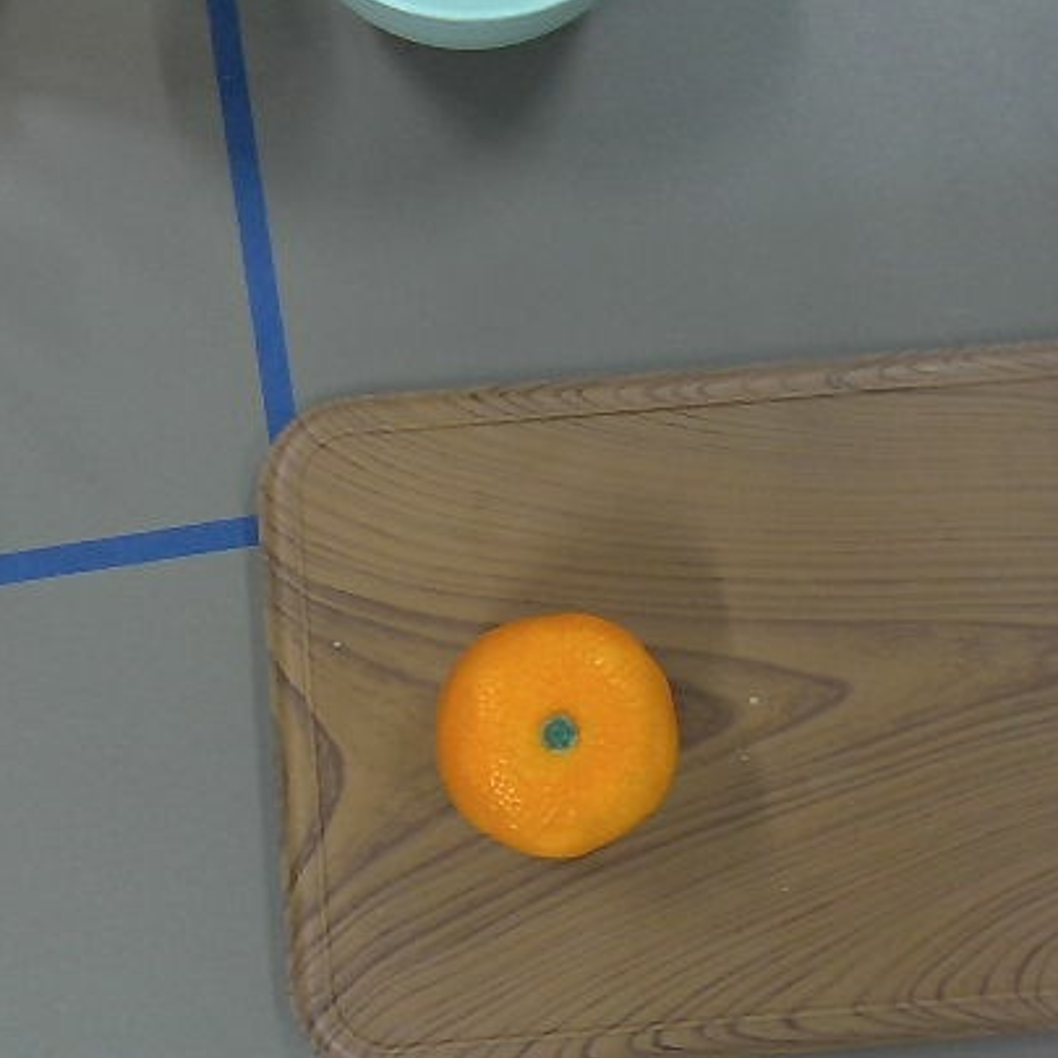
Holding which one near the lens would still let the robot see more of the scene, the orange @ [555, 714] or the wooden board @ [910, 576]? the orange
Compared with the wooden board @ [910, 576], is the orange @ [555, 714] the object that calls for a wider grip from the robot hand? no
